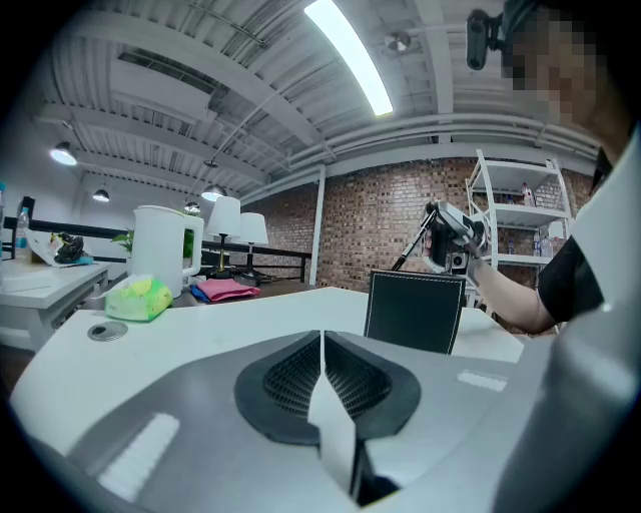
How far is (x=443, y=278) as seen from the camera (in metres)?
0.16

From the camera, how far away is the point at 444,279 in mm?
157

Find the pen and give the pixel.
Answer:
(409, 249)

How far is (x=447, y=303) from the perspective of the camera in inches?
5.94

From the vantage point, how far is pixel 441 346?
0.15m

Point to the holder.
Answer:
(416, 310)
